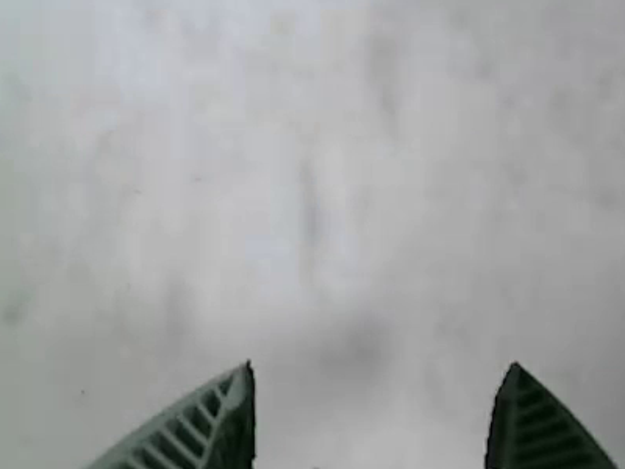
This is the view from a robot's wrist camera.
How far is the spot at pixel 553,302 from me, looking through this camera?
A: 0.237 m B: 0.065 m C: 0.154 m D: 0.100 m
C
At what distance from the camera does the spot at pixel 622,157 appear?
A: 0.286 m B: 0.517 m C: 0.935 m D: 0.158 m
D
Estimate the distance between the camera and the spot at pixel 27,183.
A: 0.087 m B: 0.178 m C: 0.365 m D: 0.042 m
B
